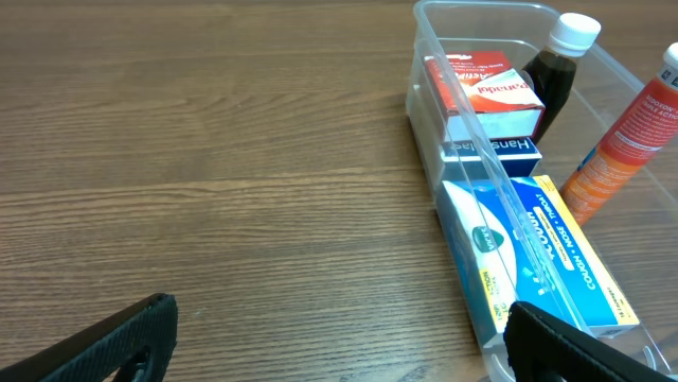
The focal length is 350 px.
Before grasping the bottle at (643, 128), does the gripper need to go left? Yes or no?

No.

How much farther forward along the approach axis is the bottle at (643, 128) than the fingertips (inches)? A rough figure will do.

5 in.

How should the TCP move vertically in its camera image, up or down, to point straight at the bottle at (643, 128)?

Up.

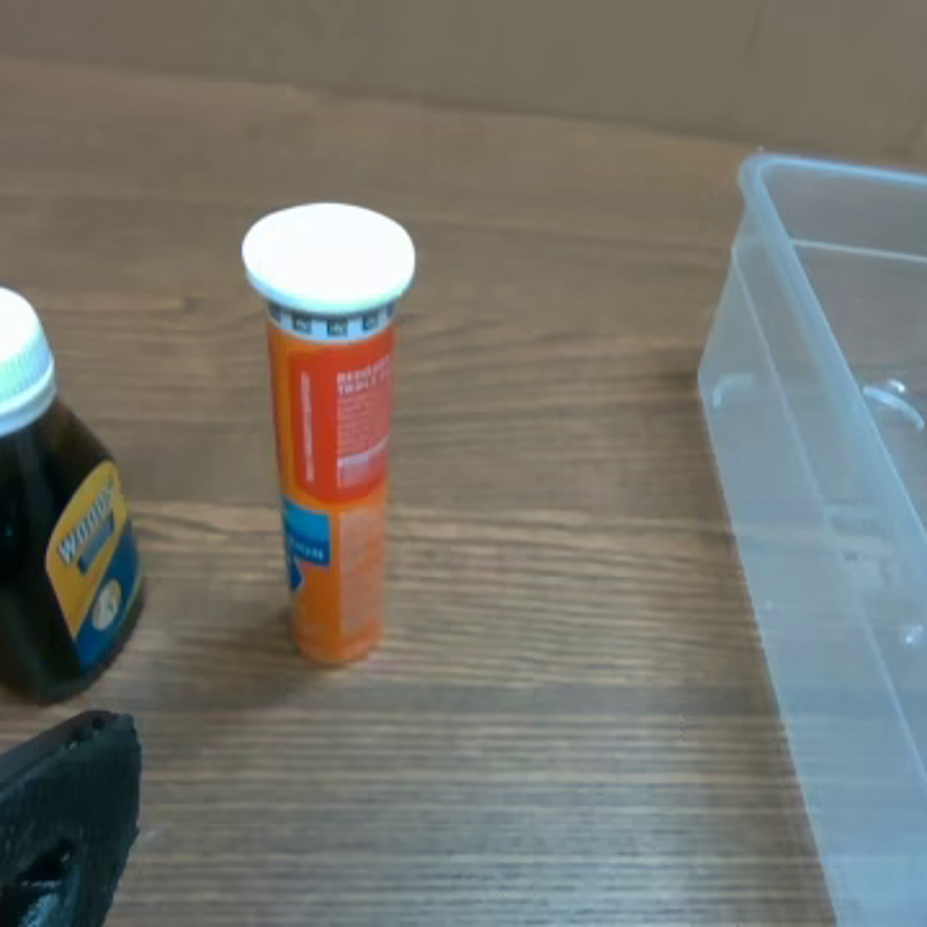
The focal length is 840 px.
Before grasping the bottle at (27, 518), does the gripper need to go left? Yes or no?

Yes.

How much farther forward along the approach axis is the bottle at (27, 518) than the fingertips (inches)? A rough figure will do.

4 in.

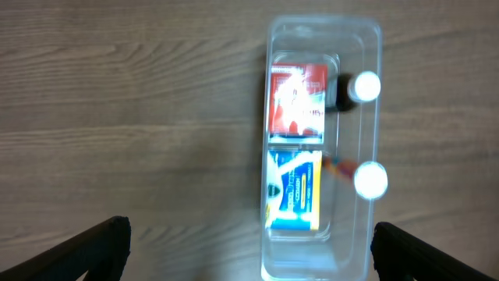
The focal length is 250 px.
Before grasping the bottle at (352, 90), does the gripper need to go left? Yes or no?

No.

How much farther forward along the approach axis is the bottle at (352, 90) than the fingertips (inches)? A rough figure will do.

8 in.

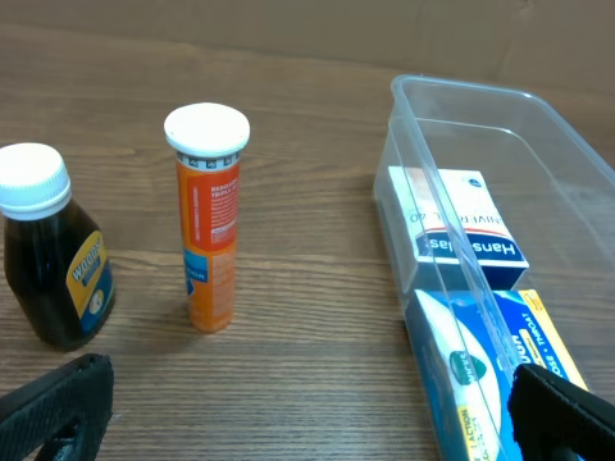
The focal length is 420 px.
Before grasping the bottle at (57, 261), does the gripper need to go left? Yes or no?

Yes.

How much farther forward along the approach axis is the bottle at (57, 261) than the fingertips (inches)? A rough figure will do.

4 in.

